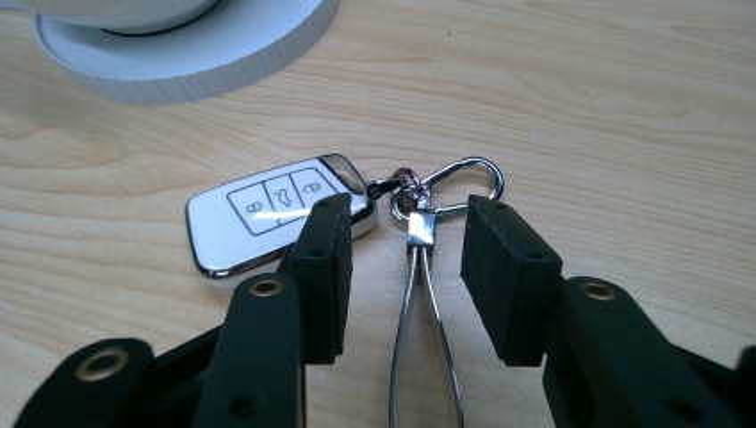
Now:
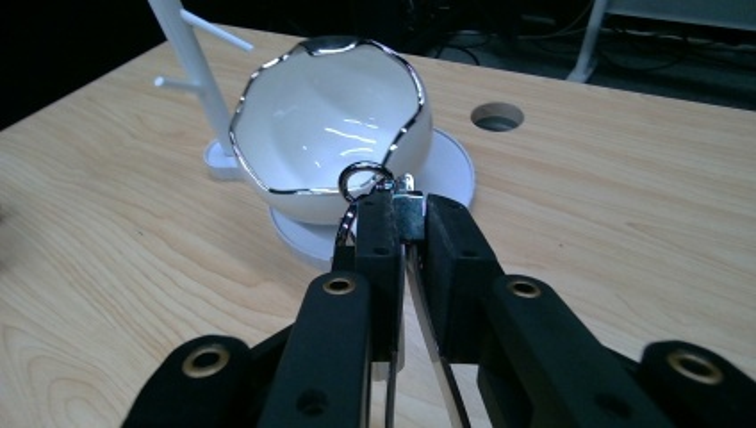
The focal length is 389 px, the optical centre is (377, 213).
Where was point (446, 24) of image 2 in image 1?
out of view
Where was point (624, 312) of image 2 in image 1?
[527, 94]
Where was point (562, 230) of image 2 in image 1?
[450, 19]
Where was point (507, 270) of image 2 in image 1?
[384, 68]
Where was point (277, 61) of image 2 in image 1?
out of view
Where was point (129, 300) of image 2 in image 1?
out of view
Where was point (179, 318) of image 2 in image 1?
out of view
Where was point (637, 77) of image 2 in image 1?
out of view
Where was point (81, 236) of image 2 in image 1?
out of view
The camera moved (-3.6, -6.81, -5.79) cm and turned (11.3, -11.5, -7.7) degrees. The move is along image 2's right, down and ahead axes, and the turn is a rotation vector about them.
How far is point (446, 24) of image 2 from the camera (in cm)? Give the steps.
Match in image 1: out of view, so can't triangulate
Depth by eye ≈ 172.6 cm
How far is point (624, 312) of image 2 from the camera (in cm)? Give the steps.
Match in image 1: (527, 94)
Lens distortion: small
With the camera's turn undone = (527, 94) rotated by (-11.3, 11.5, 7.7) degrees = (629, 194)
Disparity in y = 194 - 312 = -118 px
Pixels from centre = 194 - 213 = -19 px
Depth = (focal length · move down - pixels from centre · move ahead) / disparity = (389 · (-6.81) - (-19) · (-5.79)) / (-118) = (-2649.09 - 110.01) / (-118) = -2759.1 / (-118) = 23.4 cm
